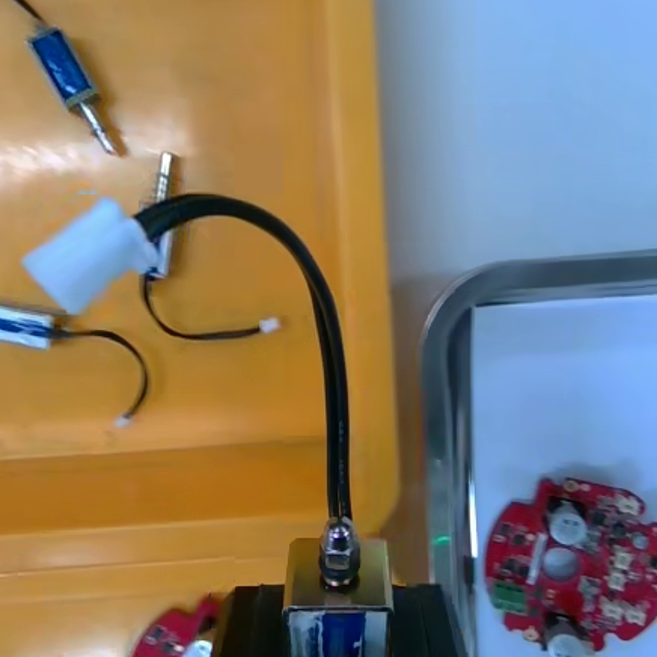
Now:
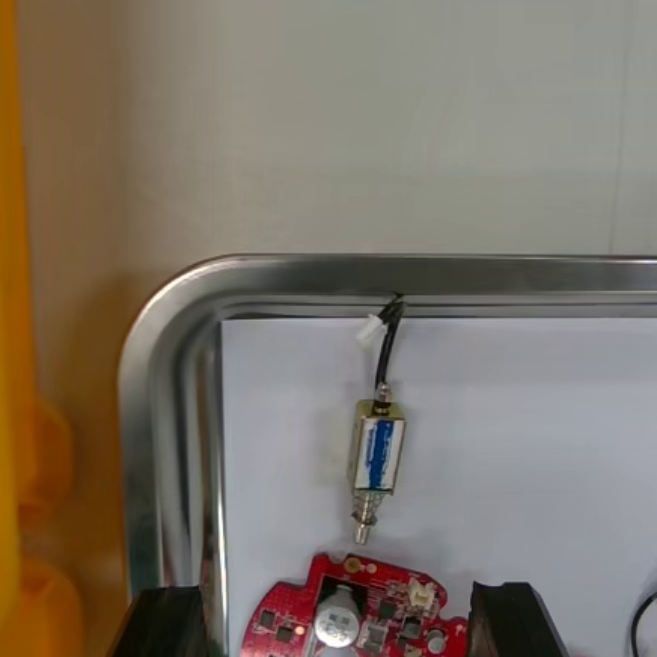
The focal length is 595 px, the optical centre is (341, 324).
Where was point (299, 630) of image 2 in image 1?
[529, 537]
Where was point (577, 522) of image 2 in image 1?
out of view
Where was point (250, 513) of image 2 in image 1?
[491, 450]
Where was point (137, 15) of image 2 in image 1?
[401, 95]
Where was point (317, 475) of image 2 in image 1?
[539, 420]
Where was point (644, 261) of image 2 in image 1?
out of view
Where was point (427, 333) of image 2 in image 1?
[618, 308]
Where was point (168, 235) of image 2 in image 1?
[427, 251]
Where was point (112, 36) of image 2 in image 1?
[384, 112]
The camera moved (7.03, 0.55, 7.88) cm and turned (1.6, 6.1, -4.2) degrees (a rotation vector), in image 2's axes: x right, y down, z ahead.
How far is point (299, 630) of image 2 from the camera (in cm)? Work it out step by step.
Same point in image 1: (529, 537)
Lens distortion: small
Corrected for the turn = (529, 537) rotated by (-1.6, -6.1, 4.2) degrees = (447, 561)
Parallax in x = 447 − 299 = 148 px
Pixels from centre = 447 − 341 = 106 px
Depth = (focal length × move right − pixels from centre × move ahead) / parallax = (595 × 7.03 − 106 × 7.88) / 148 = (4182.85 − 835.28) / 148 = 3347.57 / 148 = 22.6 cm
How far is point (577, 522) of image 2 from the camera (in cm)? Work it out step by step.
Same point in image 1: out of view, so can't triangulate
Depth by eye ≈ 23.2 cm
